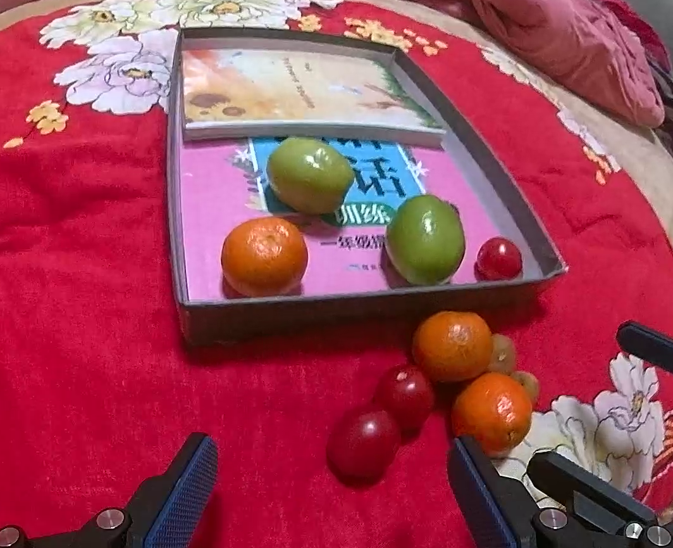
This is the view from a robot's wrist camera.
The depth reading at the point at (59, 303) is 0.156 m.
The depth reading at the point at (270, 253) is 0.166 m.
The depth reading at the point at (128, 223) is 0.194 m.
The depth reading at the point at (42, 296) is 0.156 m.
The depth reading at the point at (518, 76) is 0.474 m.
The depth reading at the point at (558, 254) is 0.227 m.
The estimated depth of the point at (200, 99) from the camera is 0.256 m.
